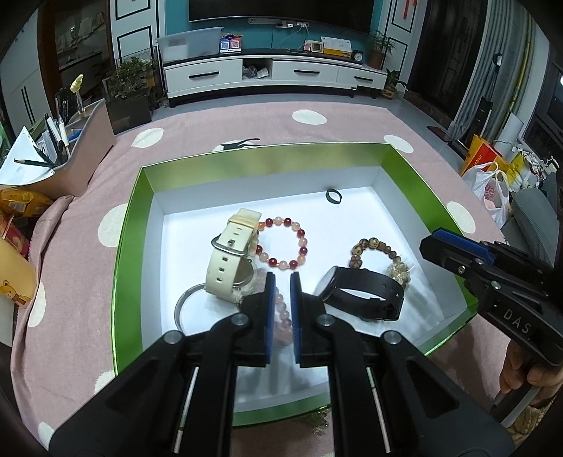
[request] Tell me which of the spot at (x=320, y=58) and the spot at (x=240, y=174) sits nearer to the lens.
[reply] The spot at (x=240, y=174)
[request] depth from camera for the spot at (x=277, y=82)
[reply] About 1.50 metres
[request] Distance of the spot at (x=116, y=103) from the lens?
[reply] About 1.07 metres
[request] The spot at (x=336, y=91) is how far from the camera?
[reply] About 1.72 metres
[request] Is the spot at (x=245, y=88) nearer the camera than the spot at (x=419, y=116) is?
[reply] Yep
